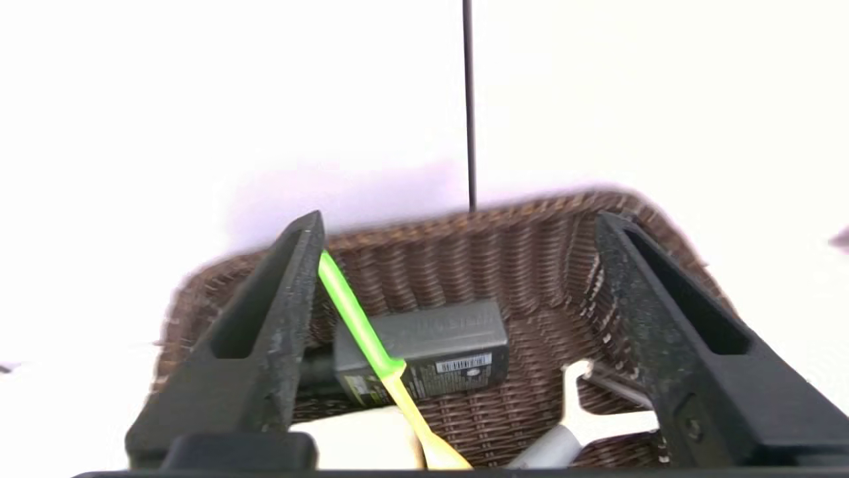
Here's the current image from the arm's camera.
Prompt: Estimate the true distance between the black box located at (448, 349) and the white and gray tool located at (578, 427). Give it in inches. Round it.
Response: 4

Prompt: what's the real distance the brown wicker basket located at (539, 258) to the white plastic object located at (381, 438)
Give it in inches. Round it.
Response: 6

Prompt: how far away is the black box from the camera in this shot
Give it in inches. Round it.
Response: 10

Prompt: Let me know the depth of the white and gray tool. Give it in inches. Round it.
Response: 10

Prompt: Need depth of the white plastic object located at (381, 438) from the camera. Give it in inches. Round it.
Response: 10

